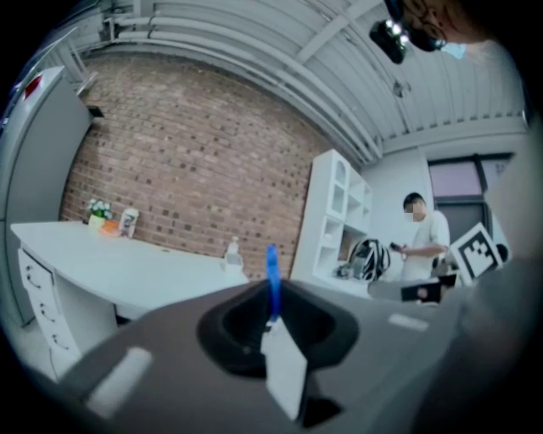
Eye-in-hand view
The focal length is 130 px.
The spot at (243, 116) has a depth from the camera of 951 millimetres.
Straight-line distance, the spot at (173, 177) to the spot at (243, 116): 785 millimetres.
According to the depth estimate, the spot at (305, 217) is 1188 millimetres from the camera.
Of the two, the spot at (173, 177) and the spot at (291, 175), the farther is the spot at (291, 175).
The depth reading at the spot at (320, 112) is 1253 millimetres.
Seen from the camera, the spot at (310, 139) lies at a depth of 1356 millimetres.
